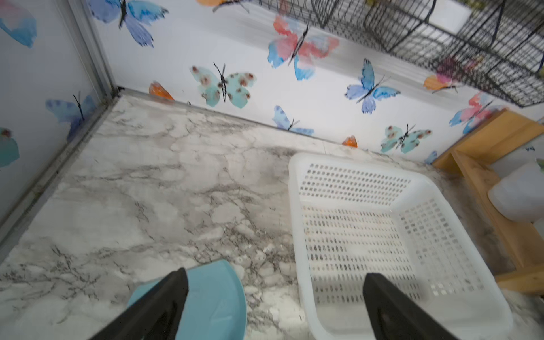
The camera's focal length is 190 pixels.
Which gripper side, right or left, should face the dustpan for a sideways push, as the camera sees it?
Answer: left
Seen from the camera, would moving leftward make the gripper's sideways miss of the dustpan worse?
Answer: no
